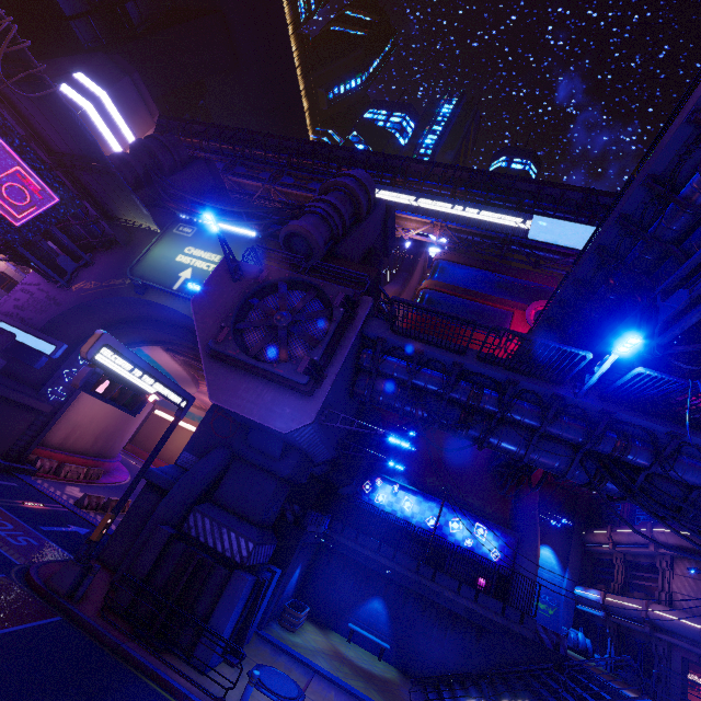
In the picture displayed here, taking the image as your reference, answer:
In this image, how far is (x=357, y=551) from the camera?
21703 mm

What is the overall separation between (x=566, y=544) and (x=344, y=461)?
24.6 metres

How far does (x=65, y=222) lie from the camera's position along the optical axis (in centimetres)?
2231

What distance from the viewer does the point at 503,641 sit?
750 inches

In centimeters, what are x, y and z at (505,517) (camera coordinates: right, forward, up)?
(1242, 2809, -1339)

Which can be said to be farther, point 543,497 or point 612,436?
point 543,497

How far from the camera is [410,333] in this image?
13.3 metres

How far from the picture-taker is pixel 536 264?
4144cm

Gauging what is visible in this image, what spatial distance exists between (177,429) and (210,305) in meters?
56.7

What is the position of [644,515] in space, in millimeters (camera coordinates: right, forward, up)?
(22039, 26266, -12353)

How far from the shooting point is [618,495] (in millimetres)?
12805

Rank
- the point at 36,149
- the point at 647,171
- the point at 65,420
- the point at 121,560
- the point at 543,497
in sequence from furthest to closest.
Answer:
the point at 543,497 → the point at 65,420 → the point at 36,149 → the point at 121,560 → the point at 647,171

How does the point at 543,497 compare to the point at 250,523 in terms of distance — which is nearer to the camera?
the point at 250,523

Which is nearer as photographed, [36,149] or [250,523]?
[250,523]

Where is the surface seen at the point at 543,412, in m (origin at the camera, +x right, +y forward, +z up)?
(6.80, 12.34, -2.18)

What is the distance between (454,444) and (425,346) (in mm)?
20765

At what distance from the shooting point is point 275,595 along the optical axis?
1580 cm

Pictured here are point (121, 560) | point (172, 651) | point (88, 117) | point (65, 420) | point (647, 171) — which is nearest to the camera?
point (172, 651)

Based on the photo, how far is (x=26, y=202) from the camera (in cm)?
1902

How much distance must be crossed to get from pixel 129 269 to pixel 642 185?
2595cm

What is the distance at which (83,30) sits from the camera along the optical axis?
5809cm

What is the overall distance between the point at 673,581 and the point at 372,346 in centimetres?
2470

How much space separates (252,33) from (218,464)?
267ft
